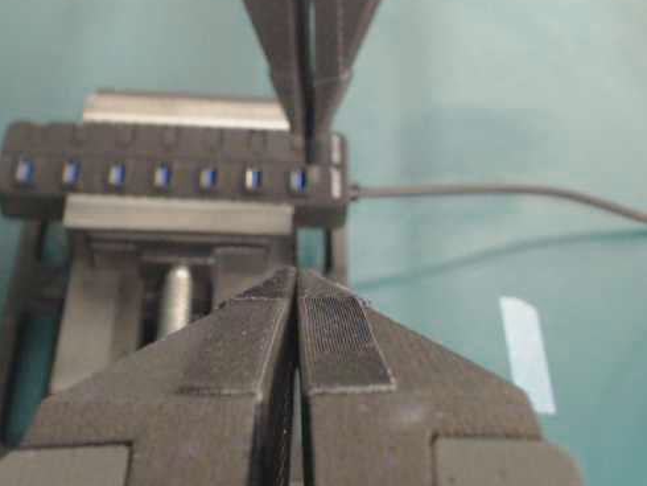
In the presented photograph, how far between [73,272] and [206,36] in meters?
0.19

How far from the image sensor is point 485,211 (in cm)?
45.0

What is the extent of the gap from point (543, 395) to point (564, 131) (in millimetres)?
172

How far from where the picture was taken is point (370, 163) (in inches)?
18.21

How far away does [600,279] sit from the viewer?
1.419 ft

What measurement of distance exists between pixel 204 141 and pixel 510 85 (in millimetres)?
208

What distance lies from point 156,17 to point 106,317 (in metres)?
0.22

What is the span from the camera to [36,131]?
15.37 inches

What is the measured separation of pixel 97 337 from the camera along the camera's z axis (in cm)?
36.6

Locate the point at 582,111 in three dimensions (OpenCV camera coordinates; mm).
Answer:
(154, -78, 500)

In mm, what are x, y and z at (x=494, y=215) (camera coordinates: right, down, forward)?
(91, -14, 449)

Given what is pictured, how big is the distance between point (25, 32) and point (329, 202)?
0.24m

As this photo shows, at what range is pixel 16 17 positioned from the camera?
50.1 centimetres

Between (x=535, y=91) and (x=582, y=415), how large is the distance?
20.7 centimetres

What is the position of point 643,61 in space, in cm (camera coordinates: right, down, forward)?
(20.2, -11.5, 53.0)

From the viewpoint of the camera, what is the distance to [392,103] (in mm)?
490

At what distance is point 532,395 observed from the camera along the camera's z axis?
39.1 centimetres

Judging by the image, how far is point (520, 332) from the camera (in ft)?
1.35
